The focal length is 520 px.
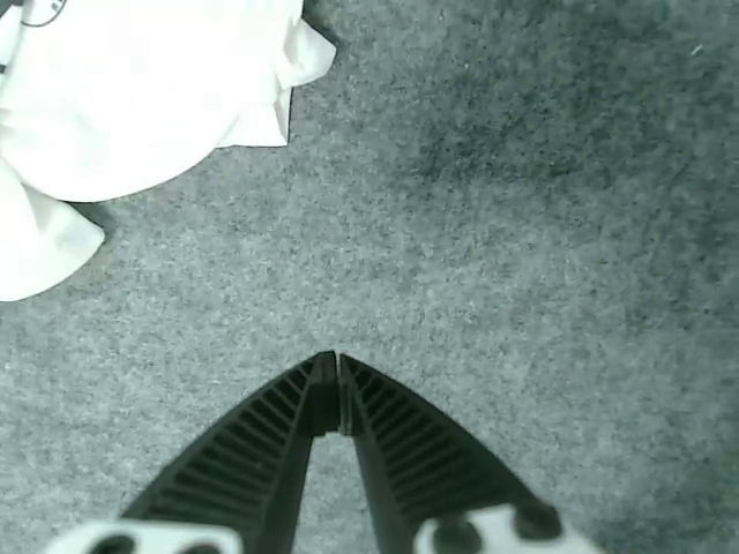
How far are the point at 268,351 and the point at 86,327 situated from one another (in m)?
0.071

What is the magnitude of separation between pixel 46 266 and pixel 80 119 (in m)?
0.052

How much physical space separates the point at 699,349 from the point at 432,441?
15.1 cm

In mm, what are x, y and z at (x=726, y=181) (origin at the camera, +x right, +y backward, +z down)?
(122, -178, -33)

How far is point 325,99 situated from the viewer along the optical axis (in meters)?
0.173

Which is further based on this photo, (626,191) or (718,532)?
(718,532)

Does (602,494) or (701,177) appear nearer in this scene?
(701,177)

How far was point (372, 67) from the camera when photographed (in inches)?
6.67

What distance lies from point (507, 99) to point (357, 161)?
5.3cm

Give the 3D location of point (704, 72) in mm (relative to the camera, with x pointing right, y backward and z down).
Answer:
(108, -167, -66)

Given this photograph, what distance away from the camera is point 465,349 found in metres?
0.201

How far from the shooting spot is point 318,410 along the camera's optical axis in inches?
4.83

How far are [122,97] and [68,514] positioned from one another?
0.619ft

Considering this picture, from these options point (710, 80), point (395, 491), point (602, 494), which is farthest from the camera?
point (602, 494)

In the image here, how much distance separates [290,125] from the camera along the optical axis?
176 mm

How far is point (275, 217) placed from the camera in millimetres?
187

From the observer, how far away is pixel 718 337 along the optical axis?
19.8 cm

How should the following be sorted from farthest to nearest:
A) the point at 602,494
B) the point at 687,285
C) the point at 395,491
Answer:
the point at 602,494
the point at 687,285
the point at 395,491

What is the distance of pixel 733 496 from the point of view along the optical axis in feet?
0.712

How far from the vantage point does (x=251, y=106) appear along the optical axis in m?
0.162

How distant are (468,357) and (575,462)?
0.065 metres

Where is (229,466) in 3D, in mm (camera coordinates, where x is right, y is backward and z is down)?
(-25, -94, 34)

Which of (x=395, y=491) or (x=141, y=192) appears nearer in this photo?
(x=395, y=491)
